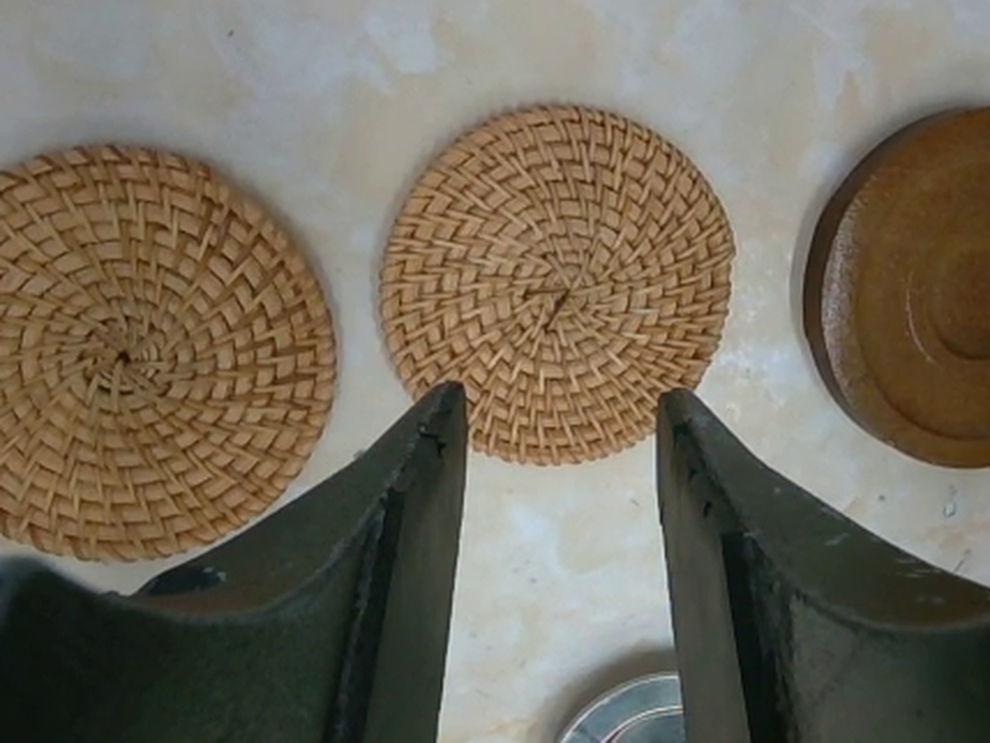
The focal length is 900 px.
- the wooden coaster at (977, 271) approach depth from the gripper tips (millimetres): 99
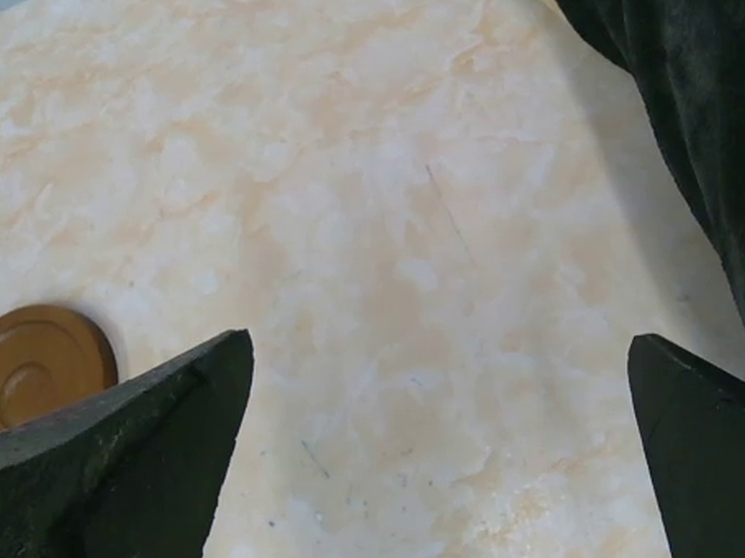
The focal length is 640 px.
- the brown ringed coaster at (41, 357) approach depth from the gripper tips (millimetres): 113
